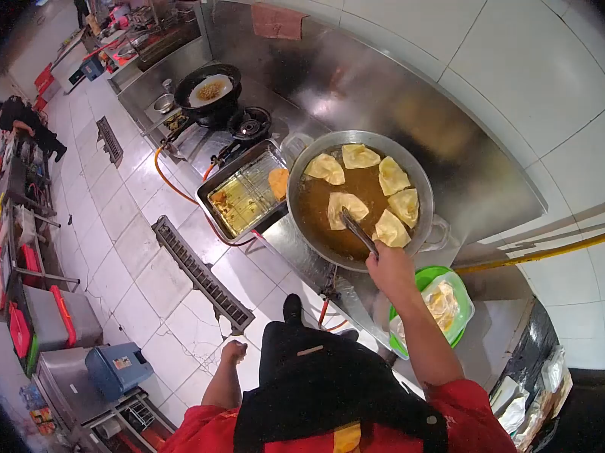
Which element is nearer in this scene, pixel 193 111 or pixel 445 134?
pixel 445 134

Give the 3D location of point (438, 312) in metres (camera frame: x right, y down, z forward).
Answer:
(0.390, 0.248, 0.553)

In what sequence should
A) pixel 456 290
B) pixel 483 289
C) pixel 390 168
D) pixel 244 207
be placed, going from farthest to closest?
pixel 483 289 → pixel 244 207 → pixel 390 168 → pixel 456 290

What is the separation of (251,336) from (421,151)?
1436mm

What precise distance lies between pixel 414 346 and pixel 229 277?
1344 millimetres

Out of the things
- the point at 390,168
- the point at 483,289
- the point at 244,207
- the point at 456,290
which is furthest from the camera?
the point at 483,289

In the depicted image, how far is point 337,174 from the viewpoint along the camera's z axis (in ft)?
2.369

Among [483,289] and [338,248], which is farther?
[483,289]

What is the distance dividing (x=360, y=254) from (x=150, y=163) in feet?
6.784

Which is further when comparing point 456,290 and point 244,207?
point 244,207

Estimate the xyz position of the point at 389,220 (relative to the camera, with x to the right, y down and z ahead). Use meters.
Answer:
(0.267, -0.019, 0.683)

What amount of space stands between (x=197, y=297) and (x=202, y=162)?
985 millimetres

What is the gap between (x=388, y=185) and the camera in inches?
28.28

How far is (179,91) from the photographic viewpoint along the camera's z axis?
37.00 inches

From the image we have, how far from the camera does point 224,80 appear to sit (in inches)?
36.30

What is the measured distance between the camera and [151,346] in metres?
1.327

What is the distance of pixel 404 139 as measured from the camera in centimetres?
93.2

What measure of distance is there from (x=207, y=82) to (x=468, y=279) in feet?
6.355

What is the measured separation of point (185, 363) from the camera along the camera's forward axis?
132.3cm

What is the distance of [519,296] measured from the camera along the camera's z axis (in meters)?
0.929

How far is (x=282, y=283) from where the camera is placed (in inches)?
57.64

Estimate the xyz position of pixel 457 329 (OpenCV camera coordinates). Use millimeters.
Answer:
(450, 300, 520)

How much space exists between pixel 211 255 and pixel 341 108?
4.065ft
